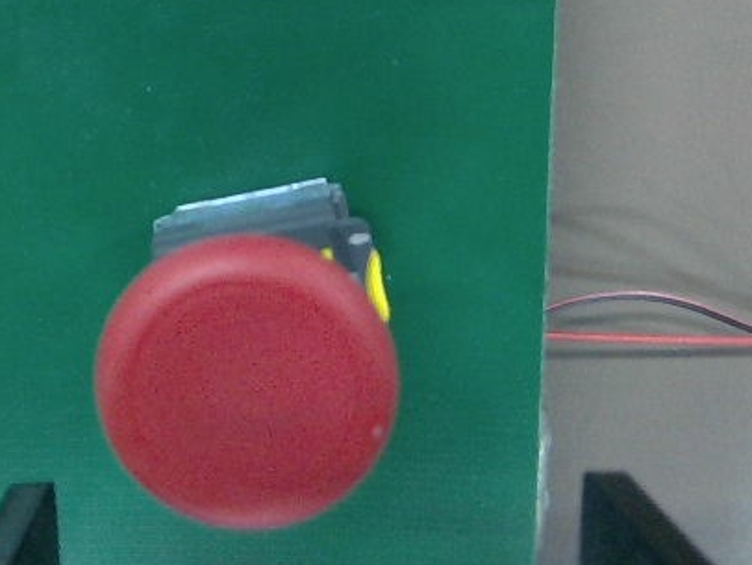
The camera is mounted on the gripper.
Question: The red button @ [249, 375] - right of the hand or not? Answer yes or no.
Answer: No

